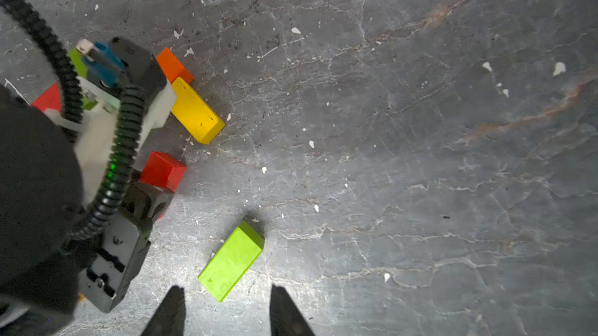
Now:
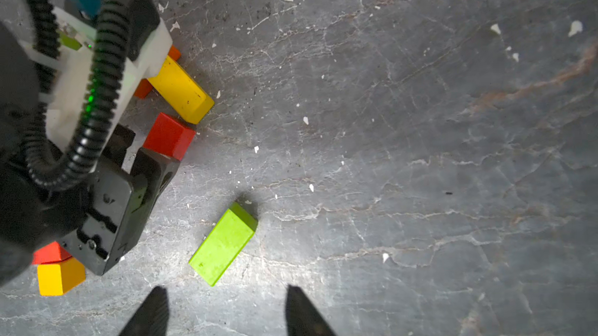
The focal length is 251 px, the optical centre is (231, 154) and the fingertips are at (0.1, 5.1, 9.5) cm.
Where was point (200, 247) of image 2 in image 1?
[209, 263]
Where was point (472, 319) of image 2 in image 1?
out of view
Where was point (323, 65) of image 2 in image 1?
[328, 93]
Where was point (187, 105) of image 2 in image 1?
[200, 127]
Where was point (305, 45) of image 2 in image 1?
[311, 74]
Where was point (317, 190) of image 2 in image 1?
[321, 211]
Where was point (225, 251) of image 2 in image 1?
[233, 268]
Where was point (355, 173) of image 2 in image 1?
[358, 195]
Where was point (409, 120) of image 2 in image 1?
[409, 147]
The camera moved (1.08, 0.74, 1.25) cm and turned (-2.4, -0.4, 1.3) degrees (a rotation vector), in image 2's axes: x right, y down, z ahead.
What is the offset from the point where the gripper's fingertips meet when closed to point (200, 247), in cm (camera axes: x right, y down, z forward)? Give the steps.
Match in image 1: (209, 263)
Lens distortion: small
With the camera's turn undone = (209, 263) rotated by (2.4, 0.4, -1.3) degrees = (213, 251)
Parallax in x = 213 − 200 = 13 px
Pixels from centre = 213 − 231 = -18 px
Depth = (focal length × move right − pixels from centre × move ahead) / parallax = (251 × 1.08 − (-18) × 1.25) / 13 = (271.08 − (-22.5)) / 13 = 293.58 / 13 = 22.6 cm
Right of the camera ≈ -2.8 cm
Down from the camera ≈ 7.8 cm
Offset = (right, down, depth) − fingertips = (-2.8, 7.8, 22.6) − (0.1, 5.1, 9.5) = (-2.9, 2.7, 13.1) cm
Between the fingers? no
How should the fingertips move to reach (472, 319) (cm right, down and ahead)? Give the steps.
Match in image 1: out of view, so can't triangulate
Depth by eye ≈ 19.8 cm
Right of the camera ≈ 19.1 cm
Down from the camera ≈ 12.2 cm
Offset = (right, down, depth) − fingertips = (19.1, 12.2, 19.8) − (0.1, 5.1, 9.5) = (19.0, 7.1, 10.3) cm
Between the fingers? no
